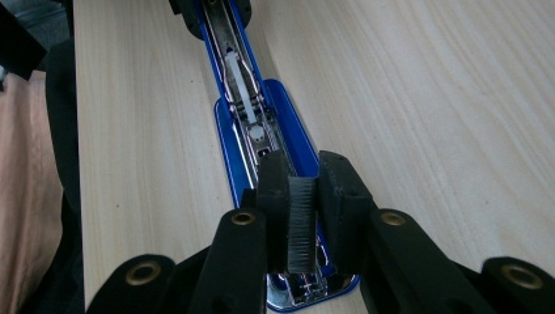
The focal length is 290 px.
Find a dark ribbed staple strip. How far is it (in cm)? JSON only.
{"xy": [301, 226], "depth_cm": 9.6}
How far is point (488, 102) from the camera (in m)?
0.168
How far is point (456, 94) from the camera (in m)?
0.172
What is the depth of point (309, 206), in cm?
9.7
